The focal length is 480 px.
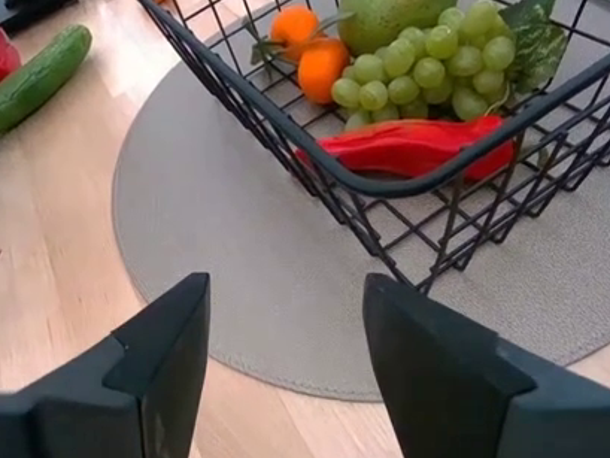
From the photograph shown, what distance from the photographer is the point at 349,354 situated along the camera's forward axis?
246mm

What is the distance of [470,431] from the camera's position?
0.222ft

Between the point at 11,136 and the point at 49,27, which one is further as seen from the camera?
the point at 49,27

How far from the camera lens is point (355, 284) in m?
0.269

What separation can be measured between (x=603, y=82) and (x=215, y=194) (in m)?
0.253

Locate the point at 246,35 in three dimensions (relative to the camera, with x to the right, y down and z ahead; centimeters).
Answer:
(-5.5, -18.1, 44.0)

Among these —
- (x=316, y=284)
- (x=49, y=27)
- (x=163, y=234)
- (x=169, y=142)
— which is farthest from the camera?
(x=49, y=27)

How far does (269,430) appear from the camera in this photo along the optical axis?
23.1 centimetres

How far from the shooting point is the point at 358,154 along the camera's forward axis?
0.285 m

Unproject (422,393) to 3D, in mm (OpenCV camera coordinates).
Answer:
(18, 26, 80)

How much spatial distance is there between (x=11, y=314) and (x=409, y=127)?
0.917 ft

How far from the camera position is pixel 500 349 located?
0.241 feet

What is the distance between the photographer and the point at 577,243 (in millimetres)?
264

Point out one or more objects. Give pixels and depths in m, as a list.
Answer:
- green cucumber (23, 84): 0.417 m
- pale grey round mat (260, 246): 0.295 m
- long red pepper (409, 148): 0.275 m

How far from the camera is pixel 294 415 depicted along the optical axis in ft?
0.765

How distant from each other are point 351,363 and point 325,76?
7.61 inches

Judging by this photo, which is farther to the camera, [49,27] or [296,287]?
[49,27]

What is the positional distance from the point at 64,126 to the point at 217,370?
291 millimetres
